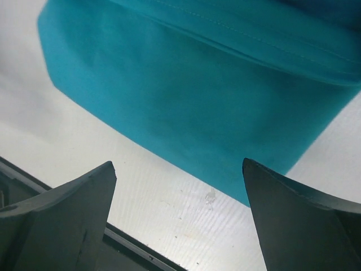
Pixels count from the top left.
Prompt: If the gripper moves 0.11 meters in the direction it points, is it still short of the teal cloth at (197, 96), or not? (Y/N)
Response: N.

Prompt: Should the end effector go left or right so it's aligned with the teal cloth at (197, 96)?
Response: Right.

